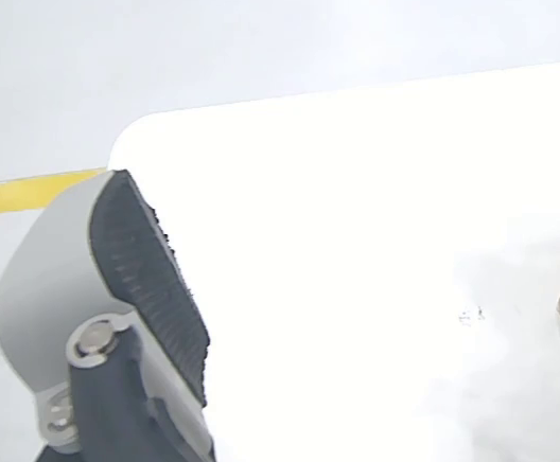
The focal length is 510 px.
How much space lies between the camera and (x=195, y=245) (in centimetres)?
57.1

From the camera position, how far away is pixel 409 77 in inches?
50.93

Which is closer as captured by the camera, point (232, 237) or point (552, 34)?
point (232, 237)

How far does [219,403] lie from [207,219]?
18.8 centimetres

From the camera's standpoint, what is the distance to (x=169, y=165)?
62.4 centimetres

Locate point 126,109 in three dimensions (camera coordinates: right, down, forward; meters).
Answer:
(-0.429, -0.347, 1.541)

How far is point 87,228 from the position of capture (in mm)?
107

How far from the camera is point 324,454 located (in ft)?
1.473

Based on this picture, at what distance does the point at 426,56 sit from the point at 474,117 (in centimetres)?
87.7

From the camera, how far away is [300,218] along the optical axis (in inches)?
21.29

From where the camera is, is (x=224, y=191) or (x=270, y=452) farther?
(x=224, y=191)

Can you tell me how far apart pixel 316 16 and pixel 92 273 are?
4.995 feet

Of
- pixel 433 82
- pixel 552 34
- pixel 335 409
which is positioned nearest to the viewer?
pixel 335 409

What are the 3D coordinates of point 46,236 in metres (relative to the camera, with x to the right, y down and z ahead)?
(-0.045, 0.001, 0.110)

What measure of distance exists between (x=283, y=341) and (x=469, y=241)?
0.202 metres

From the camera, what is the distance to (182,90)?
4.949ft

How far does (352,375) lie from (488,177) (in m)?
0.236

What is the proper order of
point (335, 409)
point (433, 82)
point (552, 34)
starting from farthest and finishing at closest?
point (552, 34), point (433, 82), point (335, 409)

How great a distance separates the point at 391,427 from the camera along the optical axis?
0.437 meters

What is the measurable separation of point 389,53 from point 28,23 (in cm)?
124.4

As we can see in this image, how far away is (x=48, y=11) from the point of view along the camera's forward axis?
72.00 inches

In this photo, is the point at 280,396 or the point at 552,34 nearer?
the point at 280,396

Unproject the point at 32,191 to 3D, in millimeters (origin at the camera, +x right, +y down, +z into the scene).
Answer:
(-656, -111, 1523)
